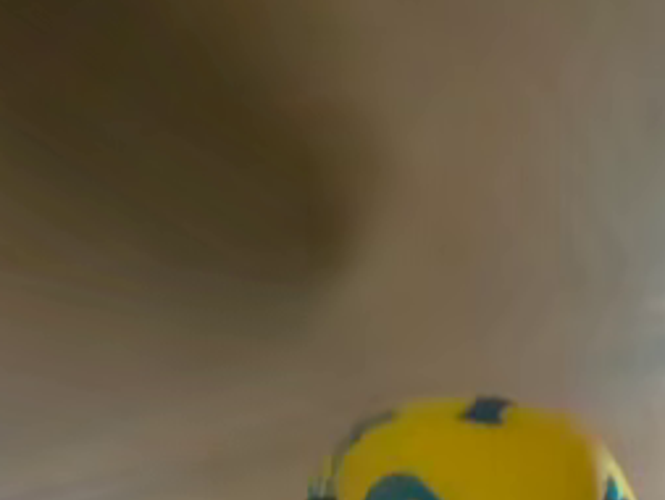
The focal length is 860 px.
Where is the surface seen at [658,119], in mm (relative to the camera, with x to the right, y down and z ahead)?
(63, -25, 157)

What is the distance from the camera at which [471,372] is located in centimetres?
18.1

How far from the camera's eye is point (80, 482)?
0.669 feet

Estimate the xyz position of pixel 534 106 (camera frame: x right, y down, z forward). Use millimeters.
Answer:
(39, -27, 159)

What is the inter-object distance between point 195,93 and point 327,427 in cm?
7.7

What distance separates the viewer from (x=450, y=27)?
156mm

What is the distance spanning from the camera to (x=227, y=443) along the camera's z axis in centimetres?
19.5

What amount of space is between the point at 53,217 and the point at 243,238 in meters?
0.04

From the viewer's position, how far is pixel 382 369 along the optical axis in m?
0.18

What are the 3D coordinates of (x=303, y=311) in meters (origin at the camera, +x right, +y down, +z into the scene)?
(-0.005, 0.013, 0.181)

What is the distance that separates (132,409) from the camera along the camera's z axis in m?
0.20

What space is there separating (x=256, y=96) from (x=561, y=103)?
5.8cm

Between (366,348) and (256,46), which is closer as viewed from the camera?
(256,46)

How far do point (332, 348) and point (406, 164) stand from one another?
4.3cm

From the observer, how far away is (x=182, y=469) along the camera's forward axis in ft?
0.65

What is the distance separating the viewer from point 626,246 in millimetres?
166

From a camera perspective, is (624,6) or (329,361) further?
(329,361)

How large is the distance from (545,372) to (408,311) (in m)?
0.03

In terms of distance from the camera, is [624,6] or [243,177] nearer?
[624,6]

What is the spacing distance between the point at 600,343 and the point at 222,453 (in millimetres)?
87

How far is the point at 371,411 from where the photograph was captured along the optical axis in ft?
0.62
